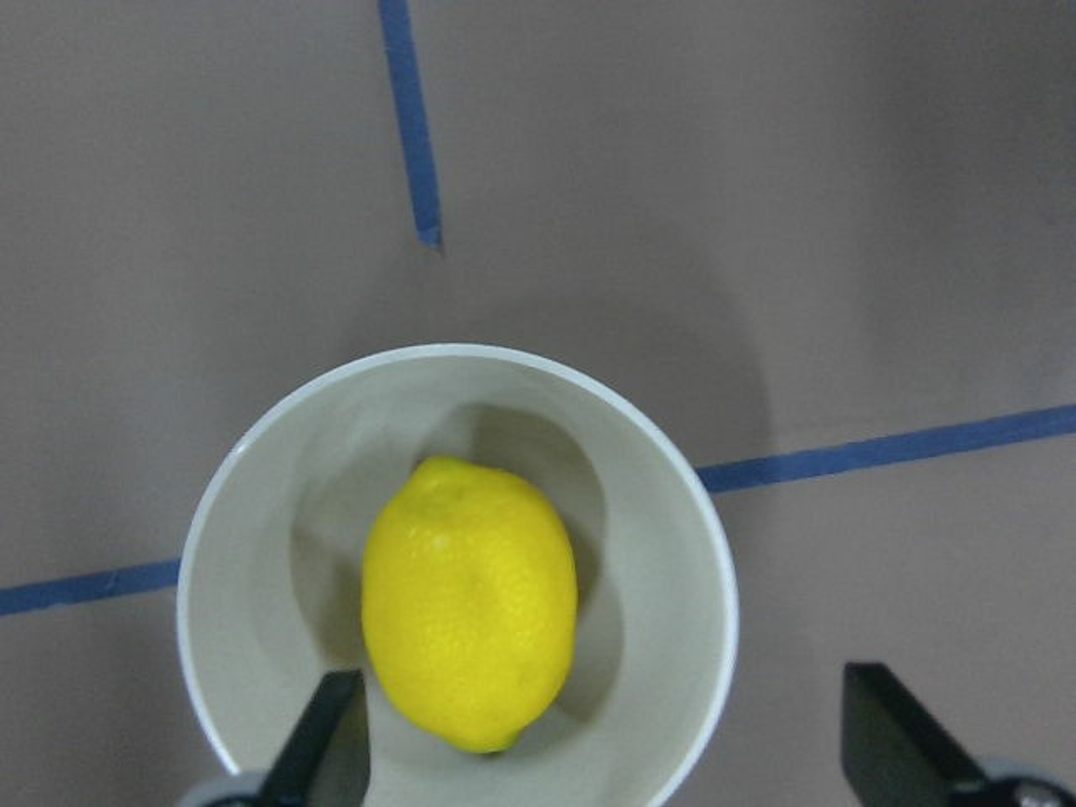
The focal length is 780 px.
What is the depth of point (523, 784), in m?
0.253
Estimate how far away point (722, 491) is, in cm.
27.5
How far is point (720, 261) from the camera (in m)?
0.266
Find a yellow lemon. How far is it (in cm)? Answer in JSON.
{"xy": [468, 567], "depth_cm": 23.0}
